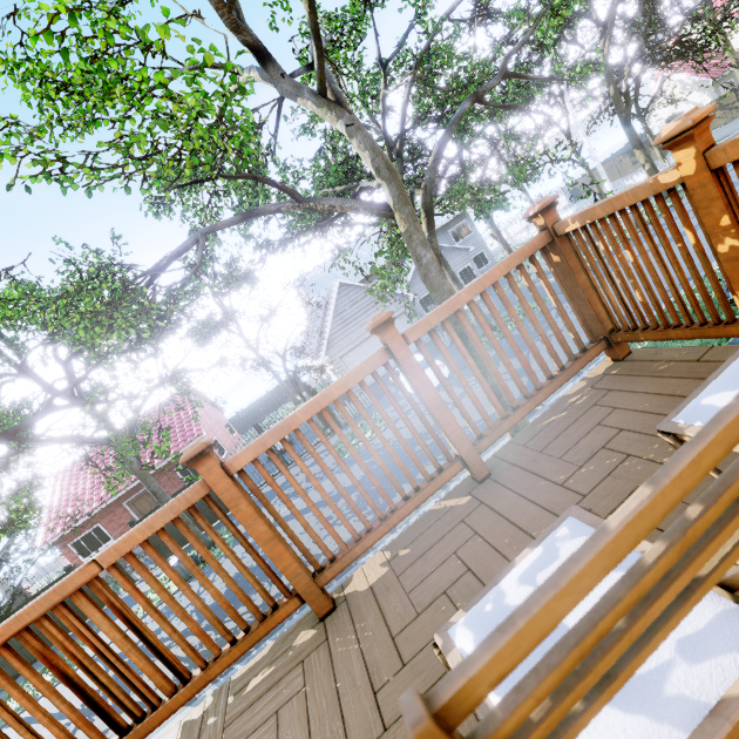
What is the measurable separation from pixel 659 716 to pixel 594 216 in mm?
2028

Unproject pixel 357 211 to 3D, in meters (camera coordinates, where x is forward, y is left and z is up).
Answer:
(7.55, 0.24, 3.16)

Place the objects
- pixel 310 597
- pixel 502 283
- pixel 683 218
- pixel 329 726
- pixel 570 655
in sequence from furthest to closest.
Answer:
pixel 502 283
pixel 310 597
pixel 683 218
pixel 329 726
pixel 570 655

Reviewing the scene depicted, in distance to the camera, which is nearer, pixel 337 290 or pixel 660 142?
pixel 660 142

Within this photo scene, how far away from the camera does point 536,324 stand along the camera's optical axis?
7.25 ft

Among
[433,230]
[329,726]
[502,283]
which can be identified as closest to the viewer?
[329,726]

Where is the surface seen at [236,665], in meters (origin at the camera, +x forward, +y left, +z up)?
(8.63, 3.07, -6.83)

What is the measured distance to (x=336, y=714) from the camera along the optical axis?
4.63 feet

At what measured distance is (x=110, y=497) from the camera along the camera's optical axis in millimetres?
22005

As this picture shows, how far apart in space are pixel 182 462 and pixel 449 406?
13250mm

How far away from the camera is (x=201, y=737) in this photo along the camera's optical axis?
67.6 inches

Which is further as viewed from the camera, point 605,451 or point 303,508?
point 303,508

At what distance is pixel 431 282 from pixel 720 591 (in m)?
6.96

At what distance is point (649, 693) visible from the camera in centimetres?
55

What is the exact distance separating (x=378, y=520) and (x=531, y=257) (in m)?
1.73

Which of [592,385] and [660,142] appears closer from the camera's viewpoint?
[660,142]

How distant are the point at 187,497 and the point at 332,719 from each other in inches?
42.1

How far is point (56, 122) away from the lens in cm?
780

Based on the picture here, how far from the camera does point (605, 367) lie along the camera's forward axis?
2.38 meters

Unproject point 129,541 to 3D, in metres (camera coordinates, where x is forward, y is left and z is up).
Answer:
(1.70, 1.08, -0.78)

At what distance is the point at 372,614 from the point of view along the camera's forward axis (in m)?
1.75

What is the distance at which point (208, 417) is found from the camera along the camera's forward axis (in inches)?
1107

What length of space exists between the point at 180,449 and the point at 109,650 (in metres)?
23.8
